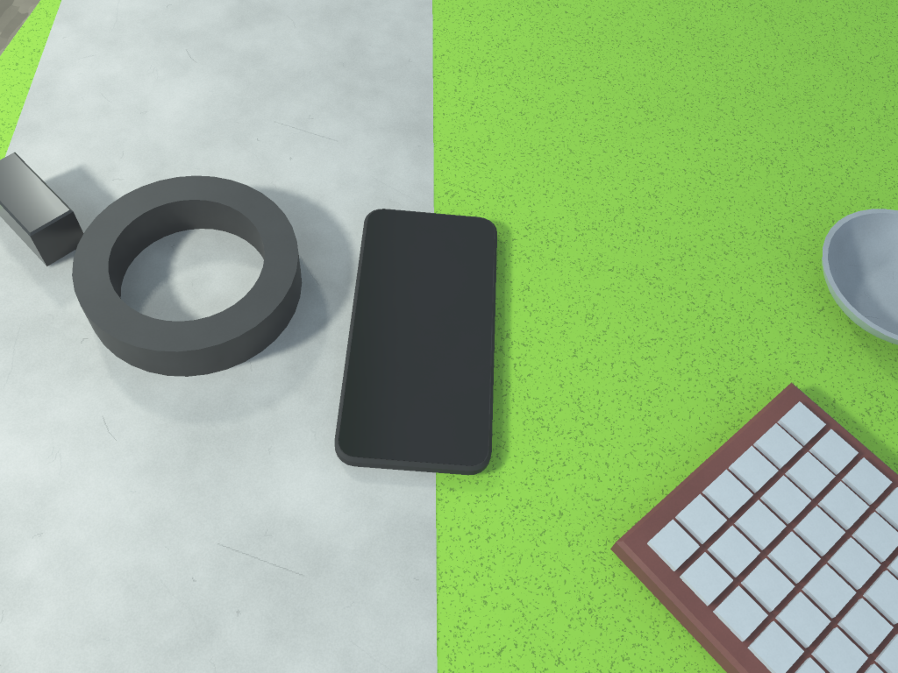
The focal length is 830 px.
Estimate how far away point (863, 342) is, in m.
0.451
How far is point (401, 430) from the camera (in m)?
0.393
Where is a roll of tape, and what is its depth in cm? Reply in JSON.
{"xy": [166, 218], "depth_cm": 44.3}
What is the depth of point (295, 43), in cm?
54.3
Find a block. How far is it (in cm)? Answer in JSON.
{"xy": [36, 211], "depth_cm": 42.2}
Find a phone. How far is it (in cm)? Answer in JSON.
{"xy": [421, 345], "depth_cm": 41.9}
